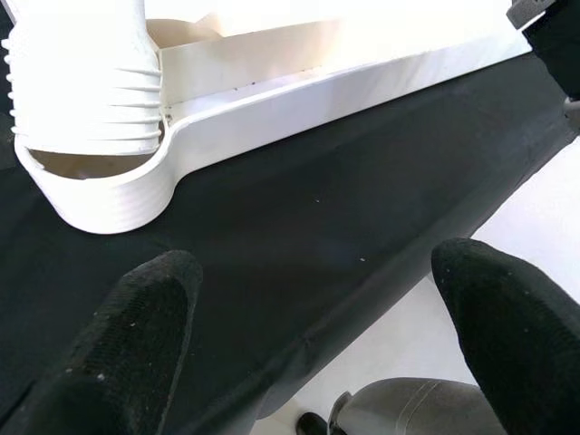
### Determine the additional camera distance of the point at (202, 198) over the socket at pixel (100, 180). (Unit: meters) Digits only.
0.046

### what is distance of the point at (542, 376) to the camera
(Unit: meters) Digits only.
0.062

### For the point at (254, 151) and the point at (145, 405), how much farther from the camera is the first? (Unit: meters) Digits only.
0.164

### Guess how far the point at (135, 383) is from the lens. (Unit: meters) Digits only.
0.062

### Kindly provide the distance between the socket at pixel (100, 180) and the point at (542, 376). (Unit: meters) Digits only.
0.157

